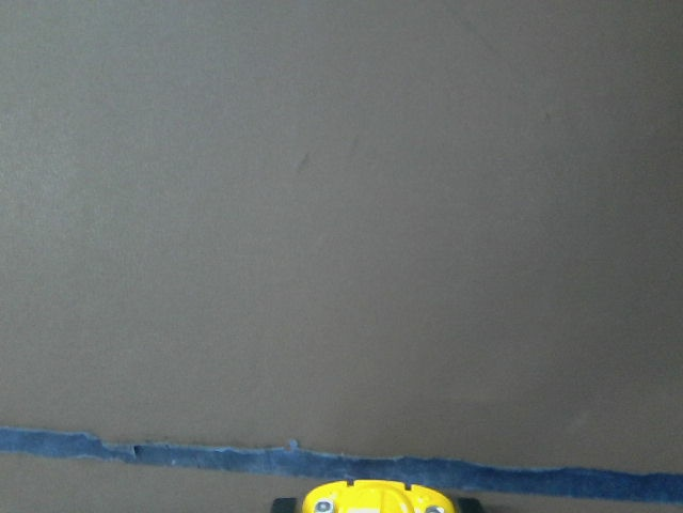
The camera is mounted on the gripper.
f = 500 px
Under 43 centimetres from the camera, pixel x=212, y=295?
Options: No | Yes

Yes

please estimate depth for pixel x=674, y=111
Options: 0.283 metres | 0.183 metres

0.183 metres

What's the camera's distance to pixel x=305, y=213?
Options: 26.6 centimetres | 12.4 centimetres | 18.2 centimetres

18.2 centimetres

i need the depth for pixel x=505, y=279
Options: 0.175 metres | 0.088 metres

0.175 metres

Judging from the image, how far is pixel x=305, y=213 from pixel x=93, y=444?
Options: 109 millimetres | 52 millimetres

109 millimetres

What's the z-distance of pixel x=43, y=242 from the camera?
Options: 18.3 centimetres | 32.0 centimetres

18.3 centimetres

